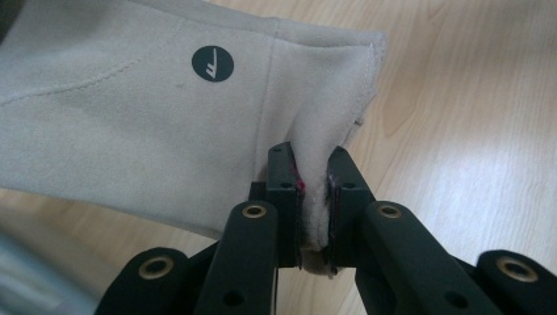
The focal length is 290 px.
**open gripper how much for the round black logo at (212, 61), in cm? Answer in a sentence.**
A grasp on the round black logo at (212, 61) requires a jaw opening of about 2.2 cm.

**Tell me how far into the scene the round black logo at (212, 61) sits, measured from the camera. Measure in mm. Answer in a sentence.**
The estimated depth of the round black logo at (212, 61) from the camera is 154 mm.

